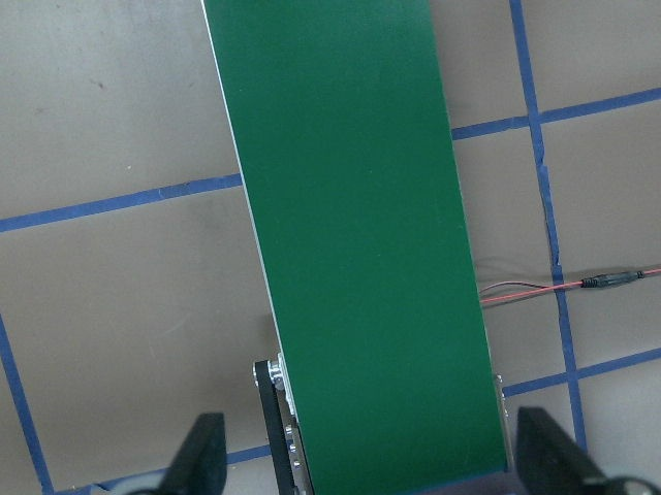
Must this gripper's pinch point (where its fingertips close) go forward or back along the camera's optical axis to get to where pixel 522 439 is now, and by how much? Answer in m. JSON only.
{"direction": "back", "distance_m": 0.019}

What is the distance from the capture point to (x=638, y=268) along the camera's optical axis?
43.7 centimetres

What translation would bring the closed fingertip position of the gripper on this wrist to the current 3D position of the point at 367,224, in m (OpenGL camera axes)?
(0.012, 0.074, -0.177)

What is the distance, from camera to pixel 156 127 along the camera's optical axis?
389 millimetres

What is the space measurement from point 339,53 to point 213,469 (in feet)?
0.90

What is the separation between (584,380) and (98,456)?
440mm

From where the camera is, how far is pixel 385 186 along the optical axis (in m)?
0.34

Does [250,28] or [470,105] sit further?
[470,105]

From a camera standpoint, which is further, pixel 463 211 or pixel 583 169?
pixel 583 169

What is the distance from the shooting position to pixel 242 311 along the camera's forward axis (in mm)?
411

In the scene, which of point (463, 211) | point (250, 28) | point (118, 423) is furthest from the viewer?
point (118, 423)

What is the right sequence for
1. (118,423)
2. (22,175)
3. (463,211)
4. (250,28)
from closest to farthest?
(250,28), (463,211), (22,175), (118,423)

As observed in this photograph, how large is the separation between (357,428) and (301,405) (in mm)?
46

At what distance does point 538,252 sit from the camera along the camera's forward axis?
0.43 metres

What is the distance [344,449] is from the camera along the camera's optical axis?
35.5cm

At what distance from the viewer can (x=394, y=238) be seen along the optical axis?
1.115 feet

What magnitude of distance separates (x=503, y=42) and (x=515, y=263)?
0.623ft

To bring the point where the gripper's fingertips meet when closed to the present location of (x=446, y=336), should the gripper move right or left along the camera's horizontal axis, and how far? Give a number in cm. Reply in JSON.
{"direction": "right", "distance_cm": 7.2}

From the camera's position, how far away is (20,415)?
1.326 feet

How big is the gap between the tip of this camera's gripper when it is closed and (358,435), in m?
0.21

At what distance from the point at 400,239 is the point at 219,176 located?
0.16 m

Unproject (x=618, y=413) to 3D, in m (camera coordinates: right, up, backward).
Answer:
(0.269, -0.156, -0.450)

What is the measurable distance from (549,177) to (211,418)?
378 mm

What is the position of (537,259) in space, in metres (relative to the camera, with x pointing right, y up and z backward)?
(0.183, -0.011, -0.428)

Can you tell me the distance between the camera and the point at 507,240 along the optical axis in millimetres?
424

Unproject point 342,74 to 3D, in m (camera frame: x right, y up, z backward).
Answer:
(0.007, 0.117, -0.325)

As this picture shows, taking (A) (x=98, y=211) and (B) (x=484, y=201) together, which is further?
(B) (x=484, y=201)
